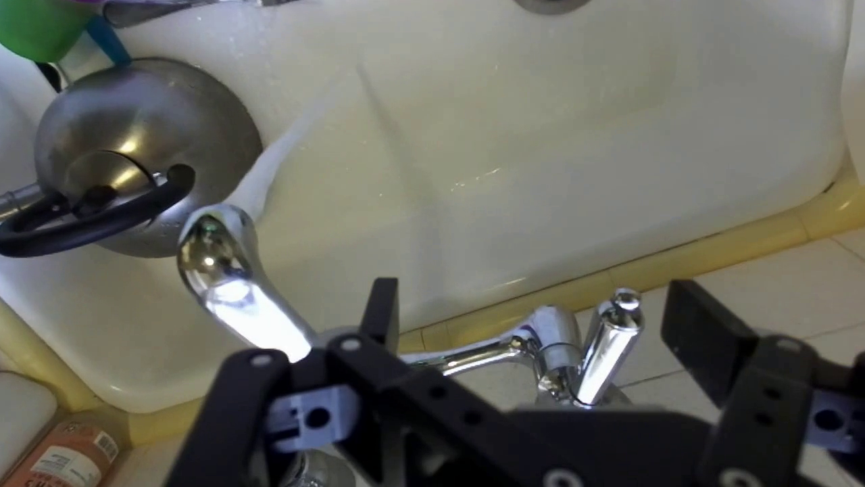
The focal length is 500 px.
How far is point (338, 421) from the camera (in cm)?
11.5
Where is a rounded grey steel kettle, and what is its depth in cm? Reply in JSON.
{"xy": [149, 141], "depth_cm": 48.0}
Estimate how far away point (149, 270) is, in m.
0.593
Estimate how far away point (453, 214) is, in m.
0.621
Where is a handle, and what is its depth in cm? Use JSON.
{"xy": [25, 241], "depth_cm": 37.1}
